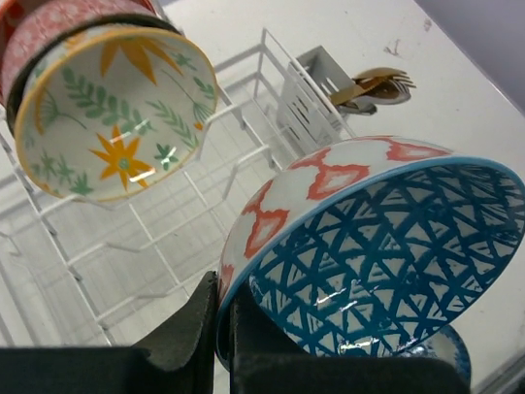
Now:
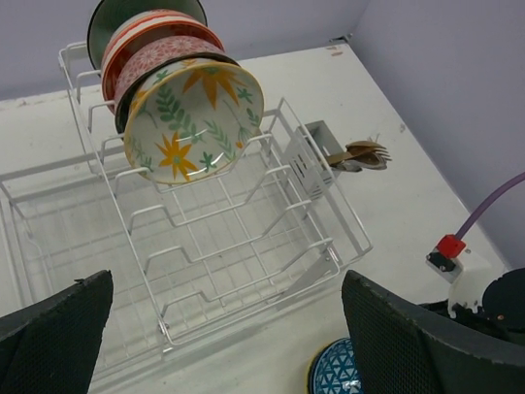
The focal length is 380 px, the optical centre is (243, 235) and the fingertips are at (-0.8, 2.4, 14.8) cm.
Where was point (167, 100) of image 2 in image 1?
[84, 91]
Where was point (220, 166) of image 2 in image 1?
[183, 158]
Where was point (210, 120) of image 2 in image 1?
[154, 100]
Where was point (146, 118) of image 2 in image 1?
[64, 123]
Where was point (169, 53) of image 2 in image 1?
[45, 33]
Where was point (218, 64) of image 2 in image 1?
[125, 31]
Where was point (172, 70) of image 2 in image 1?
[52, 60]
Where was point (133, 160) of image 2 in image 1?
[55, 189]
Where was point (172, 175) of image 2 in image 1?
[121, 185]
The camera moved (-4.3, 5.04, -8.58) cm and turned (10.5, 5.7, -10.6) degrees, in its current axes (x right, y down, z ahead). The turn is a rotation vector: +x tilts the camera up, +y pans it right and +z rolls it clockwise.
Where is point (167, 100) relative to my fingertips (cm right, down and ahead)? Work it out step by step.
In image 1: (84, 91)
Lens distortion: small
Corrected for the turn = (84, 91) rotated by (-10.5, -5.7, 10.6) degrees = (72, 132)
Shift in x = 72 - 167 = -95 px
Pixels from centre = 72 - 243 = -171 px
Depth = (focal length × move right - pixels from centre × move ahead) / shift = (380 × (-4.3) - (-171) × (-8.58)) / (-95) = (-1634 - 1467.18) / (-95) = -3101.18 / (-95) = 32.6 cm
Right of the camera = (x - centre x) × depth / focal length = (167 - 243) × 32.6 / 380 = -6.5 cm
Down from the camera = (y - centre y) × depth / focal length = (100 - 235) × 32.6 / 380 = -11.6 cm
Offset = (right, down, depth) - fingertips = (-6.5, -11.6, 32.6) - (-0.8, 2.4, 14.8) = (-5.7, -14.0, 17.8) cm
Between the fingers? no
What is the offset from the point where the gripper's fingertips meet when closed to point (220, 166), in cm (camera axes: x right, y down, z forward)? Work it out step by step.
In image 1: (183, 158)
Lens distortion: small
Corrected for the turn = (183, 158) rotated by (-10.5, -5.7, 10.6) degrees = (154, 214)
Shift in x = 154 - 220 = -66 px
Pixels from centre = 154 - 243 = -89 px
Depth = (focal length × move right - pixels from centre × move ahead) / shift = (380 × (-4.3) - (-89) × (-8.58)) / (-66) = (-1634 - 763.62) / (-66) = -2397.62 / (-66) = 36.3 cm
Right of the camera = (x - centre x) × depth / focal length = (220 - 243) × 36.3 / 380 = -2.2 cm
Down from the camera = (y - centre y) × depth / focal length = (166 - 235) × 36.3 / 380 = -6.6 cm
Offset = (right, down, depth) - fingertips = (-2.2, -6.6, 36.3) - (-0.8, 2.4, 14.8) = (-1.4, -9.0, 21.5) cm
Between the fingers? no
